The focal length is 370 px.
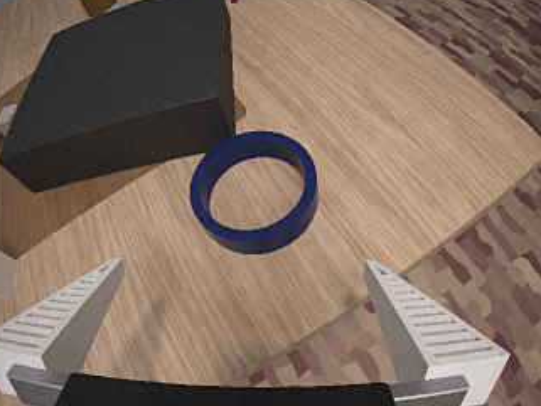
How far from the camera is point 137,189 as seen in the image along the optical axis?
0.996ft

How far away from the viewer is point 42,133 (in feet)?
0.902

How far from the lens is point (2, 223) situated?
12.45 inches

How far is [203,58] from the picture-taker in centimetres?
28.1

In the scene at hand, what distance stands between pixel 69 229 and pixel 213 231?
0.150m

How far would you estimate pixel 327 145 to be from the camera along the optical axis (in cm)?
29.4

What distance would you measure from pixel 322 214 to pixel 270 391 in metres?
0.196

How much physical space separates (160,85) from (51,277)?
0.187m

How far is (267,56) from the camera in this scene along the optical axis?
1.188ft

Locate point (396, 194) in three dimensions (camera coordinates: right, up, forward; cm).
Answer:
(9.4, 0.7, 26.3)

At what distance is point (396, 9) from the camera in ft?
5.558

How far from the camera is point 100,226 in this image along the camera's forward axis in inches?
11.48

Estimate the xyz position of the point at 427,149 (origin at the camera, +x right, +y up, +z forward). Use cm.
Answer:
(12.7, 4.4, 27.8)

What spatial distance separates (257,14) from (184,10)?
0.112 m
